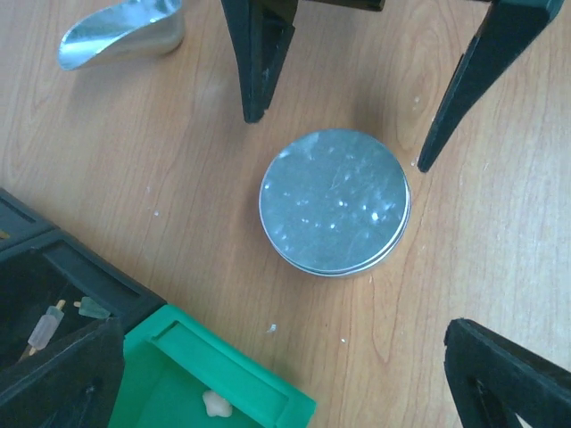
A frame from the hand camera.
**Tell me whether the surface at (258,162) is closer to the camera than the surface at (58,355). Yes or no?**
no

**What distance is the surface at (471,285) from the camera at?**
0.221 meters

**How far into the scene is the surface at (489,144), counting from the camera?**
0.238 meters

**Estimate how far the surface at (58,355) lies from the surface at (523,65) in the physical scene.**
0.308 meters

